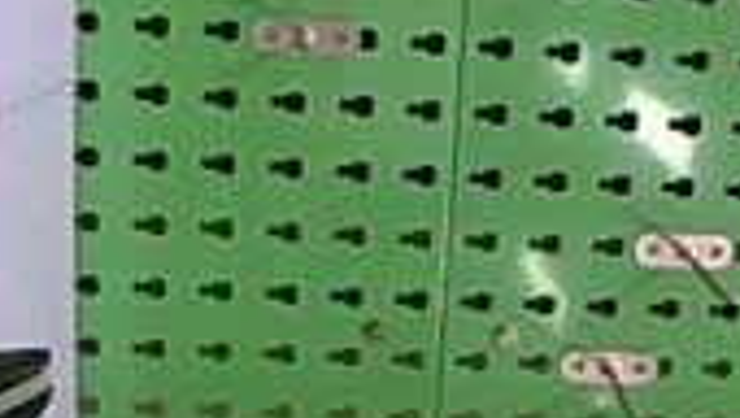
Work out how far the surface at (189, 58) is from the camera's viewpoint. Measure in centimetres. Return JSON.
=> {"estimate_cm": 76.3}
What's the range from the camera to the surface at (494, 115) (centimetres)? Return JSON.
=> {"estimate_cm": 79.1}
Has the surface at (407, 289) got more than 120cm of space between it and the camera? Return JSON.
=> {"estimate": false}
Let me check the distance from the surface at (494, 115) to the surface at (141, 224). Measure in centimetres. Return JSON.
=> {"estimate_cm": 30.7}
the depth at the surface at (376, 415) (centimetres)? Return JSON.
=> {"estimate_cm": 85.2}
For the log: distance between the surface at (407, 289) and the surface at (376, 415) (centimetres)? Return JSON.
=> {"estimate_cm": 12.1}
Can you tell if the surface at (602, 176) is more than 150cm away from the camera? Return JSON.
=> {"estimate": false}
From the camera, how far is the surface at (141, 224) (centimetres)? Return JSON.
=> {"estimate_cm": 81.0}
